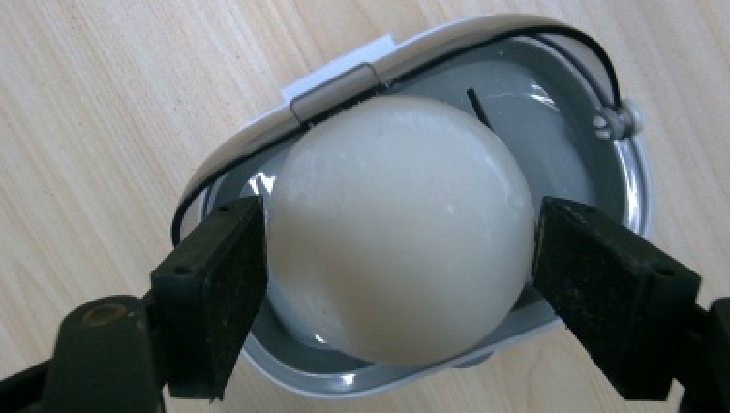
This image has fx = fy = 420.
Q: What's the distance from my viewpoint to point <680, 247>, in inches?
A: Close to 6.3 inches.
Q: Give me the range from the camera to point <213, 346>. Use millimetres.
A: Its depth is about 68 millimetres.
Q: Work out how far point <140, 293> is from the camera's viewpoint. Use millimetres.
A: The camera is 185 millimetres from point <140, 293>.
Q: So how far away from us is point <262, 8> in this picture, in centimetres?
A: Roughly 15.9 centimetres from the viewpoint.
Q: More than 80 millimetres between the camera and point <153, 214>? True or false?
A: true
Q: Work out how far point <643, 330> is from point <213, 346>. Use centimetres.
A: approx 6.9 centimetres
